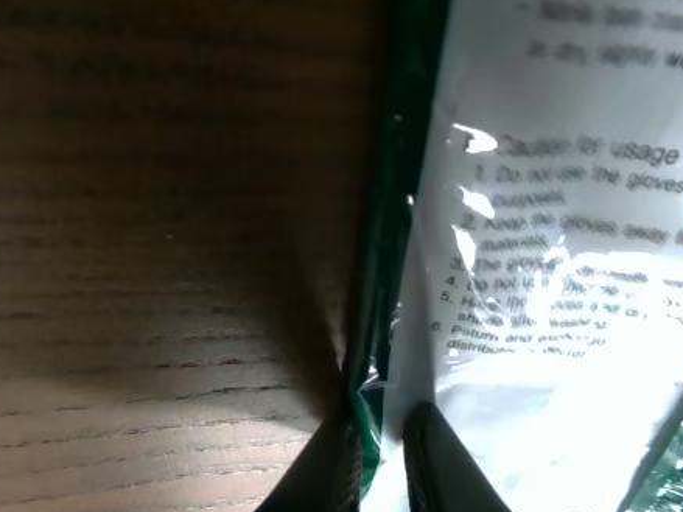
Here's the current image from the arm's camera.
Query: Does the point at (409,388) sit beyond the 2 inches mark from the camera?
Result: Yes.
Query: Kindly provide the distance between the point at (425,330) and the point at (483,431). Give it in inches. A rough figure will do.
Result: About 1 inch.
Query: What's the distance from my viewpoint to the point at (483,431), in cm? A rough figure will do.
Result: About 9 centimeters.
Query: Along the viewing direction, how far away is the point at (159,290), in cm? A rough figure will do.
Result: About 7 centimeters.
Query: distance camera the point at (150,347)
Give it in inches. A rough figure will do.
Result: About 3 inches.
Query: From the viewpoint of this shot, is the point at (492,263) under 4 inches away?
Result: Yes.
